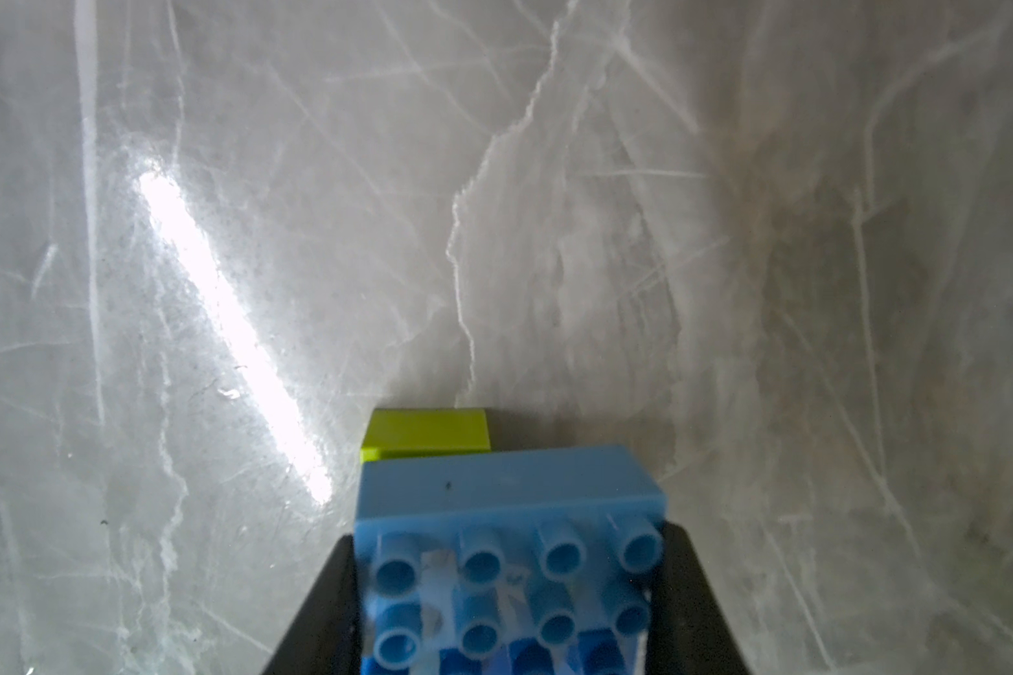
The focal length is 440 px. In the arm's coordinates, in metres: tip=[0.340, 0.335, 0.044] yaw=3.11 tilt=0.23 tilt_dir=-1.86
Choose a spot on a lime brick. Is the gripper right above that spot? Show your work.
Lime brick: at (426, 434)
Spot straight below the gripper: (460, 562)
Gap right in the image: about -0.008 m
Gap up in the image: about 0.018 m
Image right, in the arm's axes = (cos(yaw), sin(yaw)) = (cos(3.11), sin(3.11)) = (-1.000, 0.032)
Image up, in the arm's axes = (-sin(yaw), cos(yaw)) = (-0.032, -1.000)
Move = gap right * image right + gap up * image up = -0.008 * (-1.000, 0.032) + 0.018 * (-0.032, -1.000) = (0.007, -0.018) m
Target = tip + move = (0.340, 0.335) + (0.007, -0.018) = (0.347, 0.317) m
Length of the move = sqrt(0.007^2 + (-0.018)^2) = 0.019 m
Lined up (within 0.02 m)? 0.019 < 0.02, so yes
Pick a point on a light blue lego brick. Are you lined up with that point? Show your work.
Light blue lego brick: at (512, 492)
Spot straight below the gripper: (460, 562)
Gap right in the image: about 0.010 m
Gap up in the image: about 0.018 m
Image right, in the arm's axes = (cos(yaw), sin(yaw)) = (cos(3.11), sin(3.11)) = (-1.000, 0.032)
Image up, in the arm's axes = (-sin(yaw), cos(yaw)) = (-0.032, -1.000)
Move = gap right * image right + gap up * image up = 0.010 * (-1.000, 0.032) + 0.018 * (-0.032, -1.000) = (-0.011, -0.018) m
Target = tip + move = (0.340, 0.335) + (-0.011, -0.018) = (0.329, 0.317) m
Length of the move = sqrt((-0.011)^2 + (-0.018)^2) = 0.021 m
Lined up (within 0.02 m)? 0.021 >= 0.02, so no
